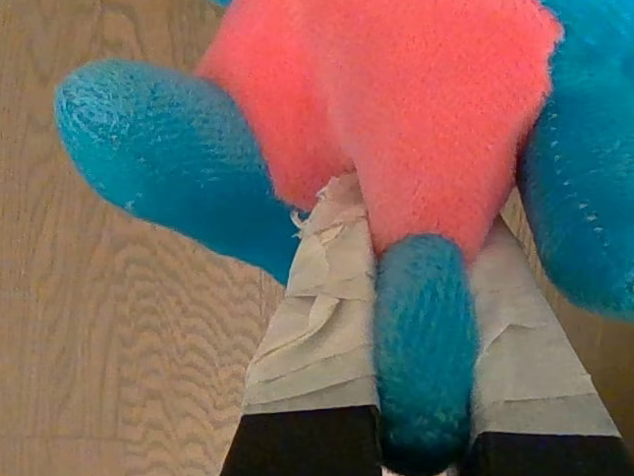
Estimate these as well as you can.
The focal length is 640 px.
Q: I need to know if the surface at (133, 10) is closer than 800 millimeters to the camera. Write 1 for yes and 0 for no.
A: 1
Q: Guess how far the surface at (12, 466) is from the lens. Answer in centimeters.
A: 61 centimeters
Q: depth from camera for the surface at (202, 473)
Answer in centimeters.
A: 59 centimeters
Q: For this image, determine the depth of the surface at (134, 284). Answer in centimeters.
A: 56 centimeters
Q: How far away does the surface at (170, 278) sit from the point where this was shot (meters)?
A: 0.56 meters
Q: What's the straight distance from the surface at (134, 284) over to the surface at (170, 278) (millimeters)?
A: 33 millimeters
